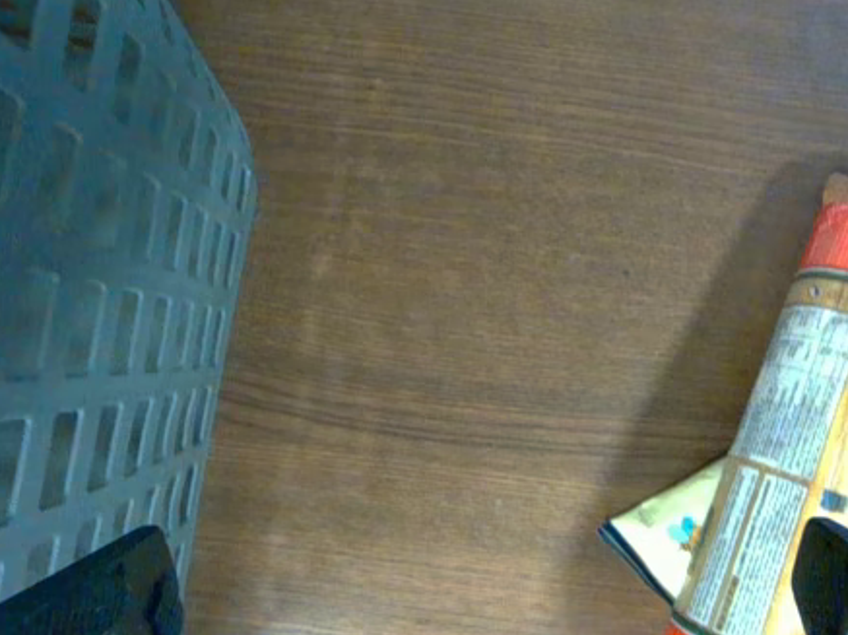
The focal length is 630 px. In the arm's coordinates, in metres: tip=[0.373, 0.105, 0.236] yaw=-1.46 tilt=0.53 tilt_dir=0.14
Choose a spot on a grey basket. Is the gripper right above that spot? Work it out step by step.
Grey basket: pixel (63, 177)
Going straight down, the gripper lands at: (493, 431)
Error right in the picture ≈ -0.113 m
Error up in the picture ≈ 0.078 m
Picture right, in the arm's axes = (cos(yaw), sin(yaw)) = (cos(-1.46), sin(-1.46)) = (0.111, -0.994)
Picture up, in the arm's axes = (-sin(yaw), cos(yaw)) = (0.994, 0.111)
Move = error right × picture right + error up × picture up = -0.113 × (0.111, -0.994) + 0.078 × (0.994, 0.111) = (0.065, 0.121) m
Target = tip + move = (0.373, 0.105) + (0.065, 0.121) = (0.438, 0.226) m
Distance to move = √(0.065² + 0.121²) = 0.137 m
Lined up (within 0.02 m)? 0.137 ≥ 0.02, so no
